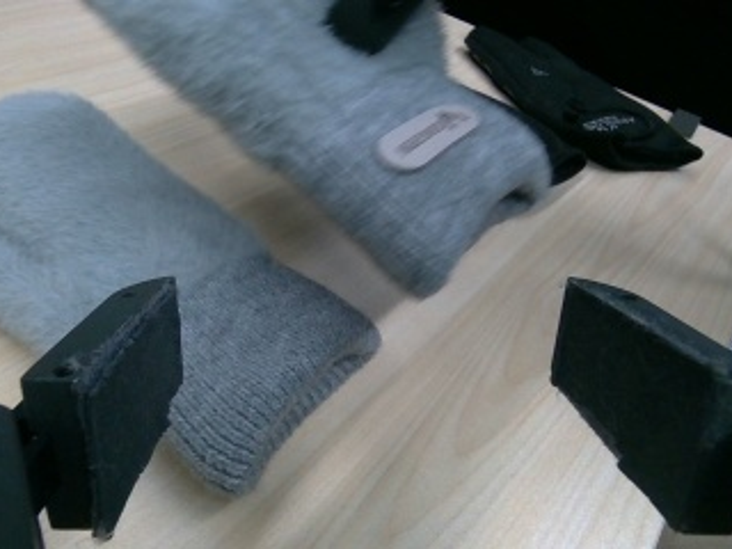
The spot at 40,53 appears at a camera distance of 32.7 cm.
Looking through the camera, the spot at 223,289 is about 18.4 cm away.
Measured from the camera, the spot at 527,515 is 17.7 cm away.
